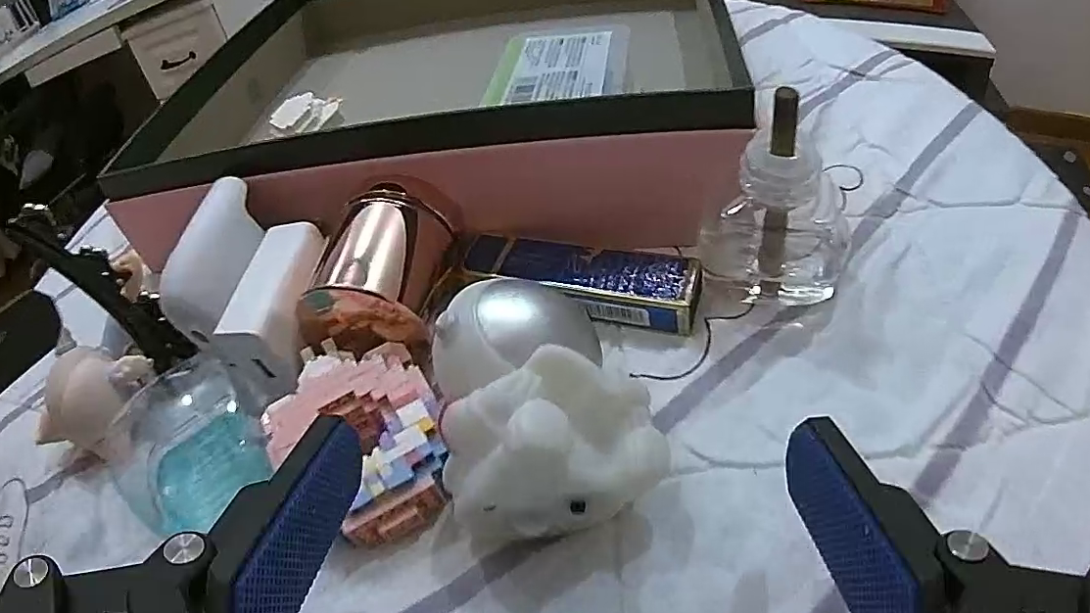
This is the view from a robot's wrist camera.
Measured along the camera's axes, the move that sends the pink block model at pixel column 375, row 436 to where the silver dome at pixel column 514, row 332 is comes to 39 millimeters to the right, 30 millimeters up and 7 millimeters back.
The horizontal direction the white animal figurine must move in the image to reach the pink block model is left.
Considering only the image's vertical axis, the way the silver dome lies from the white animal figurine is up.
